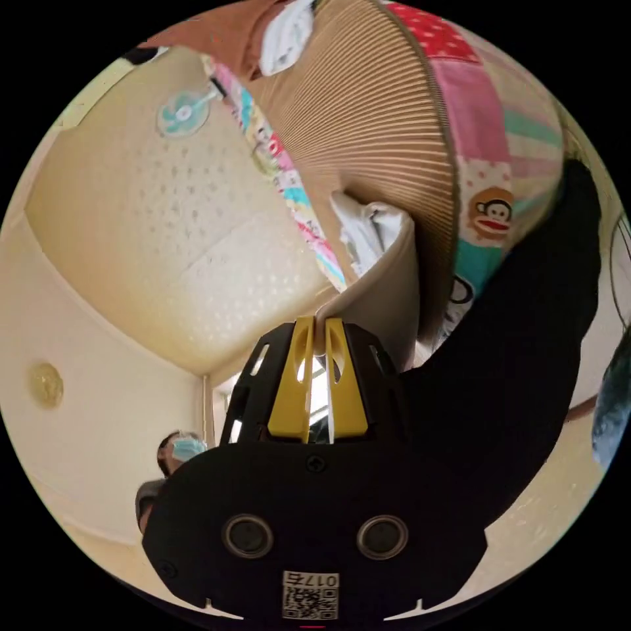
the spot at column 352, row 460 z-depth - 45 millimeters
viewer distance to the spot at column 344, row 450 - 48 millimeters
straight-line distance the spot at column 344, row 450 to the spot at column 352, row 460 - 4 millimeters
